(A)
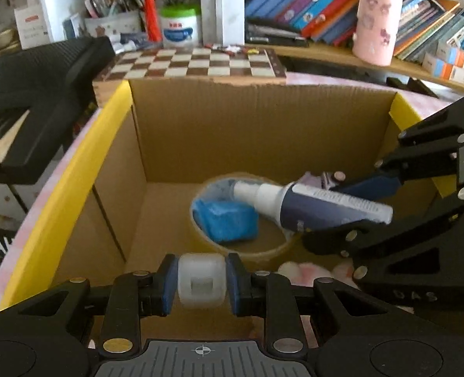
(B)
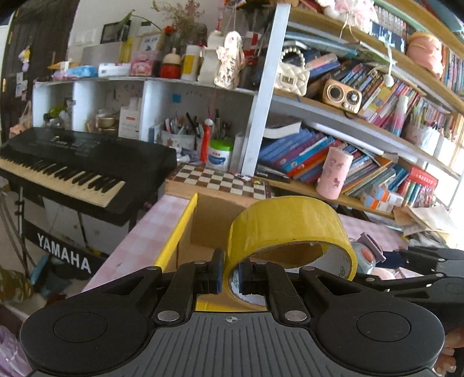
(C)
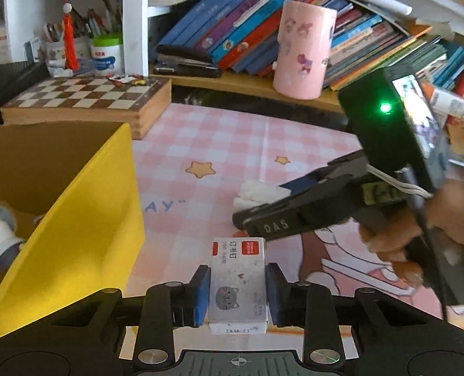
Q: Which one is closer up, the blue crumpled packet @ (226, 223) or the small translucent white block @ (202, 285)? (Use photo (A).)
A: small translucent white block
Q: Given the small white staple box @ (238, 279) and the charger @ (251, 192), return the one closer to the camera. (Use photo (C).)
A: small white staple box
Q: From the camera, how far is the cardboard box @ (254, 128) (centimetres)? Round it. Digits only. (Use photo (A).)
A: 24
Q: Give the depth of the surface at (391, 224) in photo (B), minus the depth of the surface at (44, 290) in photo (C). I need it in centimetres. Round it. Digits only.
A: 60
